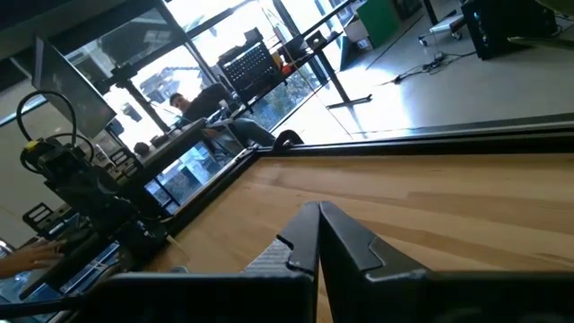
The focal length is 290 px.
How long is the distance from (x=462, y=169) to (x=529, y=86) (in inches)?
80.75

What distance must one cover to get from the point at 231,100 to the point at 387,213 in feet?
7.841

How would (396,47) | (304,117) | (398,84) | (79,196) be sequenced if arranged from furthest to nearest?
(396,47), (304,117), (398,84), (79,196)

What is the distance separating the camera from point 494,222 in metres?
0.263

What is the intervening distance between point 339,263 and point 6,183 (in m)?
3.241

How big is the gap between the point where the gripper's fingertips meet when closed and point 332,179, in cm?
38.6

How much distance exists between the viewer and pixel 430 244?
0.930ft

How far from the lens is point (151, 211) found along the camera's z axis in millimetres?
967

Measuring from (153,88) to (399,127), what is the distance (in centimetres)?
283.1

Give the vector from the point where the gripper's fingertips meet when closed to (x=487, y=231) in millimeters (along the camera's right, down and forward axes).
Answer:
(165, 45, 150)

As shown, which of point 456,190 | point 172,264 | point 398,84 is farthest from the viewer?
point 398,84

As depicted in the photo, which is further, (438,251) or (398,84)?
(398,84)

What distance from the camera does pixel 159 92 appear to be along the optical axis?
3498 millimetres

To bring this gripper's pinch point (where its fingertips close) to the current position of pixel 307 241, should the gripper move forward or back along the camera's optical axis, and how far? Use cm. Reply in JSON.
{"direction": "back", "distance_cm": 3.8}

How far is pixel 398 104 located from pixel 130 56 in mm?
3007

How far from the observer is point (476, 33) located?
2.404m

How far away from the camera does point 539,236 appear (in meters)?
0.232

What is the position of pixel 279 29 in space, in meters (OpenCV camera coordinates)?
(-0.181, -1.833, 3.999)

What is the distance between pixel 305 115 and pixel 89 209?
339.9 cm

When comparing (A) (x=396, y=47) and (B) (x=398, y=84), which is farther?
(A) (x=396, y=47)

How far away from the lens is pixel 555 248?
21.9cm

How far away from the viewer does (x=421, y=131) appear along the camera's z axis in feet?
7.024

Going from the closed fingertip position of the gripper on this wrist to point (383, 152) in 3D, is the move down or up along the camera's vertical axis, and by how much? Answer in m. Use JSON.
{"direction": "up", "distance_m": 0.034}

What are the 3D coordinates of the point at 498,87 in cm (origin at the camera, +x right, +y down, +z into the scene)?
(145.2, -52.6, 203.2)

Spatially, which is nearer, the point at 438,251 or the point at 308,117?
the point at 438,251

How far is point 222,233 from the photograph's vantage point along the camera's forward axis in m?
0.565

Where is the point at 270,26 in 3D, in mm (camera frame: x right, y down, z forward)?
(-307, -1882, 4022)
